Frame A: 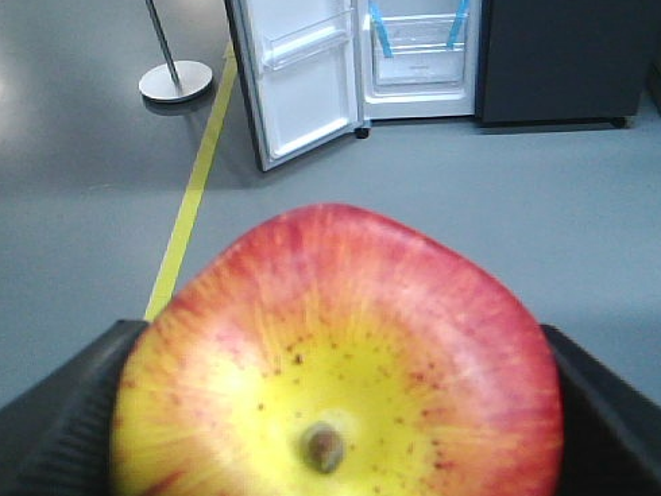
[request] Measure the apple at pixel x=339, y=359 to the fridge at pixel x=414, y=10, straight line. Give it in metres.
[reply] 2.24 m
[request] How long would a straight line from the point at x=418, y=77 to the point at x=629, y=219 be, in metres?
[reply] 0.78 m
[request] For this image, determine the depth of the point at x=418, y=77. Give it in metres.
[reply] 2.12 m
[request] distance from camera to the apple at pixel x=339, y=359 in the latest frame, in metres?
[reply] 0.09 m
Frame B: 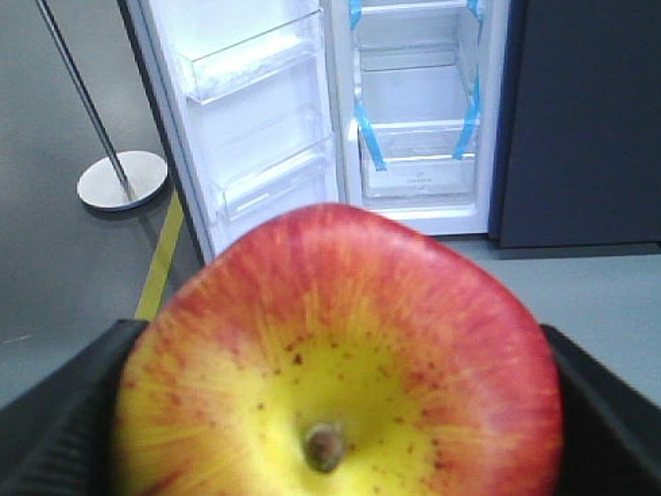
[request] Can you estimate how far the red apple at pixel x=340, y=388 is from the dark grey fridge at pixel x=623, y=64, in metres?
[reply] 1.41 m
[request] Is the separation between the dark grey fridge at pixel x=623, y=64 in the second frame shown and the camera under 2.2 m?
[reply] yes
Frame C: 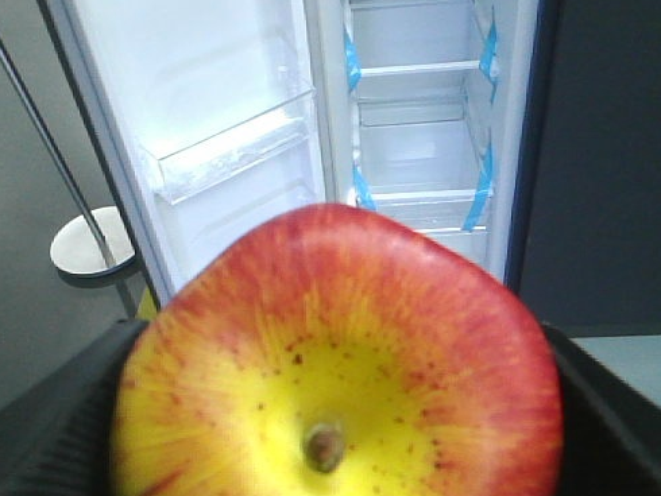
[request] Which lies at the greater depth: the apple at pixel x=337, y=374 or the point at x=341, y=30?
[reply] the point at x=341, y=30
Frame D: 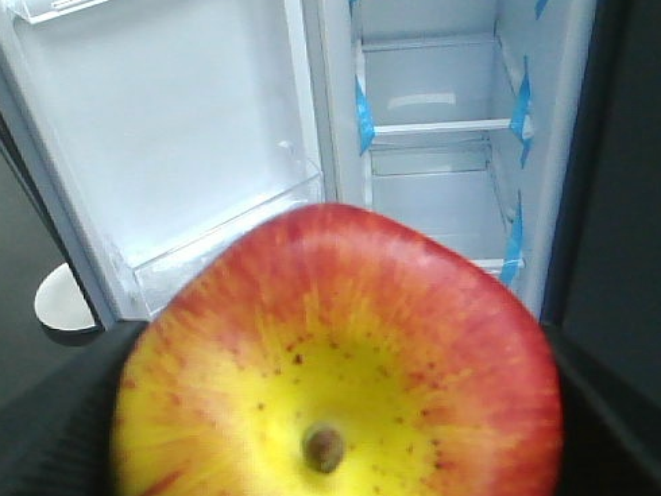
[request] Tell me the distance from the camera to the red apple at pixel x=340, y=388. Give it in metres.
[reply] 0.10 m
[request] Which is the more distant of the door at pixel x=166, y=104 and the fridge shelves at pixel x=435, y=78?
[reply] the fridge shelves
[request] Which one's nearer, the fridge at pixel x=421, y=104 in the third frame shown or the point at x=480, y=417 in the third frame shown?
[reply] the point at x=480, y=417 in the third frame shown
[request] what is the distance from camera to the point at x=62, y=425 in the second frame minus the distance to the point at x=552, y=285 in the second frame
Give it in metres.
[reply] -1.56 m
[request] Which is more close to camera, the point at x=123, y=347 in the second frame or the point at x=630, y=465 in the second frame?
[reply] the point at x=630, y=465 in the second frame
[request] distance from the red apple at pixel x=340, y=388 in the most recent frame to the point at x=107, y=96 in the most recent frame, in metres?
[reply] 0.68 m
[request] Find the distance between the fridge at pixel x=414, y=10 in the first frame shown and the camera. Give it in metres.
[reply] 2.16 m
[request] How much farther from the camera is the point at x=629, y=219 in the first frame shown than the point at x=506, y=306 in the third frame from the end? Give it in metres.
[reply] 1.67 m
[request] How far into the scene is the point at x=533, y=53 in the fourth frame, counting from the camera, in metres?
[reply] 1.10 m
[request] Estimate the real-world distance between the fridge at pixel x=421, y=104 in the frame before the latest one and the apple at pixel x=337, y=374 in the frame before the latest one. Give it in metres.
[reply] 1.68 m
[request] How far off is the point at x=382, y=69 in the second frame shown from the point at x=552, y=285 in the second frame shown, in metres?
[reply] 0.74 m
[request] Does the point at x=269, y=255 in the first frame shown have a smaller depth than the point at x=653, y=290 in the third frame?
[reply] yes
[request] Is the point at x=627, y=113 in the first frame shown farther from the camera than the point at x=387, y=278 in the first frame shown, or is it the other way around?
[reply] the point at x=627, y=113 in the first frame shown
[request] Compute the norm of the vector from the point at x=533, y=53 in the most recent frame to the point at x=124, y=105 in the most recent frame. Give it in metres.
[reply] 0.70 m
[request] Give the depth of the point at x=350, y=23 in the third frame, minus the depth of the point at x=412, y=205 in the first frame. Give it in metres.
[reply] -0.40 m
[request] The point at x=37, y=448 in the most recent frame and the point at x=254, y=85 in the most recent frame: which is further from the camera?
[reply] the point at x=254, y=85 in the most recent frame
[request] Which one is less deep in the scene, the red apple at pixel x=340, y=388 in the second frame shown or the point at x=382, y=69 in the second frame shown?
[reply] the red apple at pixel x=340, y=388 in the second frame shown
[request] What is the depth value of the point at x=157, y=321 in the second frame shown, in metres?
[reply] 0.10 m
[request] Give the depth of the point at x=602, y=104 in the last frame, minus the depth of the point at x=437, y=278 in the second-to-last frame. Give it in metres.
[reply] 0.82 m
